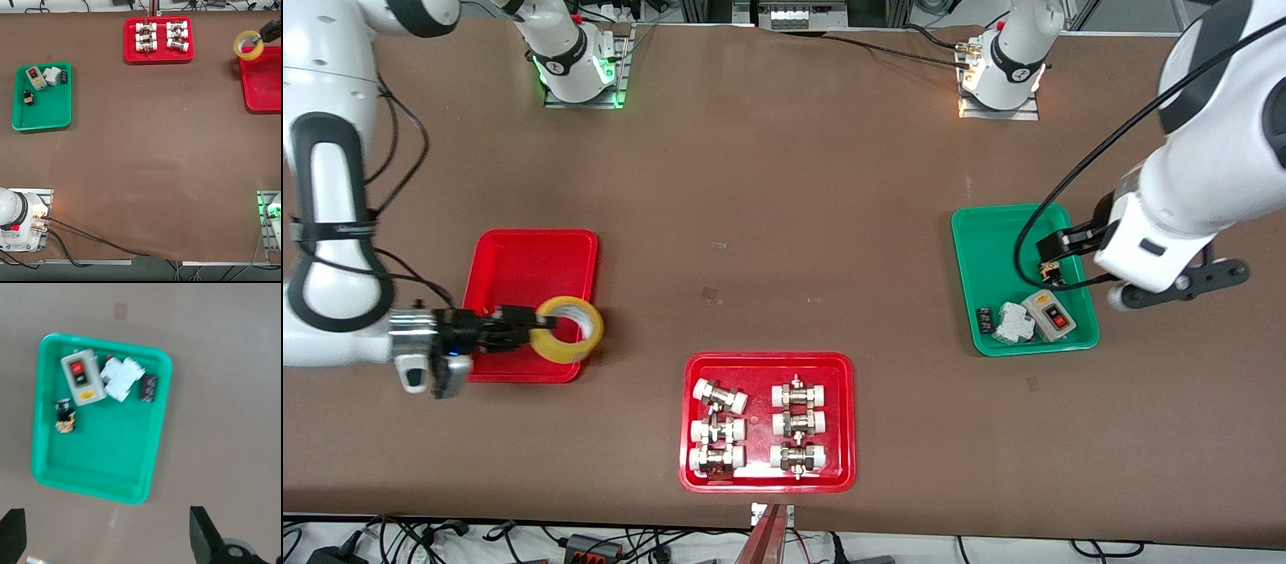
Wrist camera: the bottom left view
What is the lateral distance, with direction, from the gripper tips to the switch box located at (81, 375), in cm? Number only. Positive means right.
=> -7.4
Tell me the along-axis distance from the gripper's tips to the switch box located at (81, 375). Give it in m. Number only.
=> 0.364
